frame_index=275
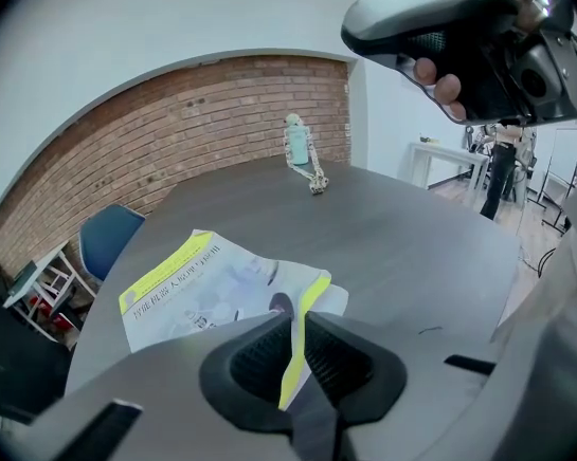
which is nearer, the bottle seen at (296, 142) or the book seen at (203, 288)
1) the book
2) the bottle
1) the book
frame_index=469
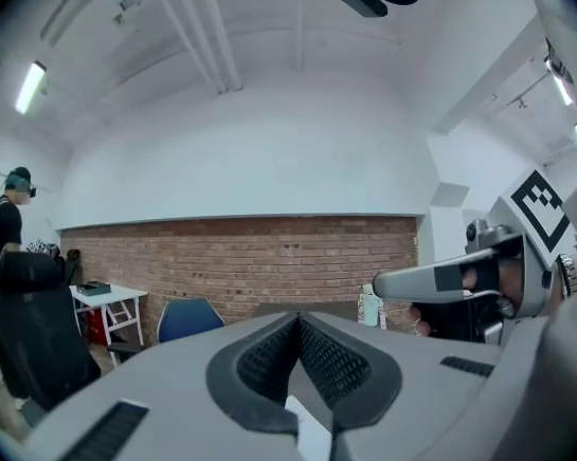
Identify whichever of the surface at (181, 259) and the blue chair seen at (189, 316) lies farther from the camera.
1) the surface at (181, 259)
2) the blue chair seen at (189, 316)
1) the surface at (181, 259)
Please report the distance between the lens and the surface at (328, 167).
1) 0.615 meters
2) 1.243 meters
2) 1.243 meters
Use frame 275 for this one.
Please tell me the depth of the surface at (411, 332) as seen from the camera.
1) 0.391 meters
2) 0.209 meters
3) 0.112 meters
3) 0.112 meters
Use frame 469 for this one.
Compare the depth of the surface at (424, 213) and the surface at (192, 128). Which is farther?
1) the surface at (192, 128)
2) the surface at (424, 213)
1) the surface at (192, 128)
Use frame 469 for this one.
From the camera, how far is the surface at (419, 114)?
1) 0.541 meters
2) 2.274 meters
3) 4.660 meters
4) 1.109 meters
4) 1.109 meters
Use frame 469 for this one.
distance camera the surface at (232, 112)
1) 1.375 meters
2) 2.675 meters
1) 1.375 meters
